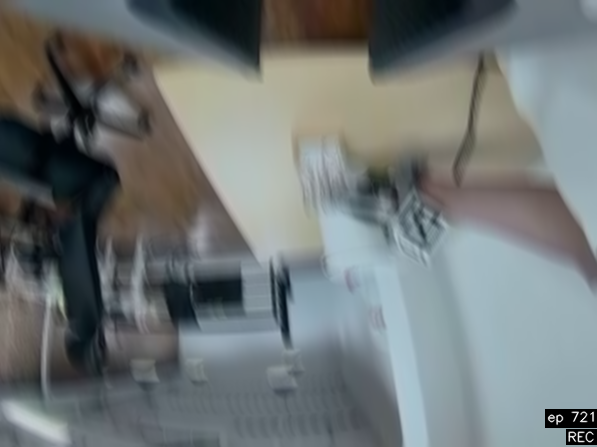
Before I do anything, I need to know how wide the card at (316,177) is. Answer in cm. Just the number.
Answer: 8.6
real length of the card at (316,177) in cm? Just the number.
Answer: 12.9
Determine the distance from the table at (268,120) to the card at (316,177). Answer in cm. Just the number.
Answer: 13.3
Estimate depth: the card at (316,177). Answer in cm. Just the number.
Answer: 46.0
